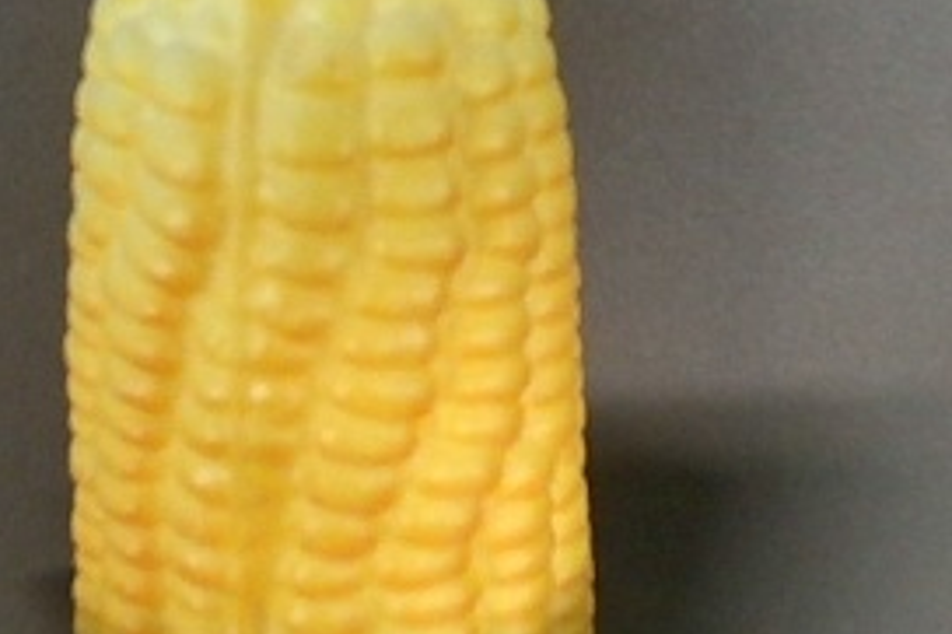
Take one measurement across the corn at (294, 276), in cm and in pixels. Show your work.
Actual size ≈ 4.1 cm
Edge pixels: (69, 284), (579, 266)
Size in pixels = √((579 - 69)² + (284 - 266)²) = 510 px
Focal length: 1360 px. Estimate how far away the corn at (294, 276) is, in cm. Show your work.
Depth = focal length × actual size / size in pixels = 1360 × 4.1 / 510 = 10.9 cm
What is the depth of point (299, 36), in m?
0.095
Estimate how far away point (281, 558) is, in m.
0.104
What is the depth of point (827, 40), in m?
0.127
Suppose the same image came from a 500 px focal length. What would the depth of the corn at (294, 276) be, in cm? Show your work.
Depth = focal length × actual size / size in pixels = 500 × 4.1 / 510 = 4.0 cm
